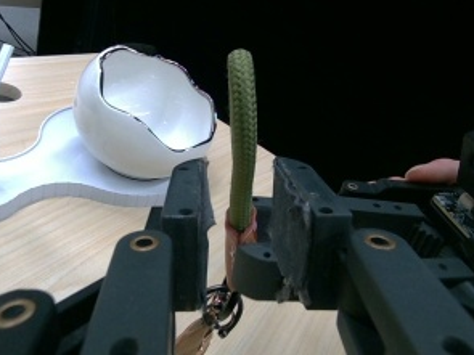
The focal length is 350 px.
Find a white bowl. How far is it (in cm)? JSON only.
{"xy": [116, 111], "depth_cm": 27.6}
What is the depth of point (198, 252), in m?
0.08
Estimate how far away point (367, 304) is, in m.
0.06
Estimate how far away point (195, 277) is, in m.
0.08
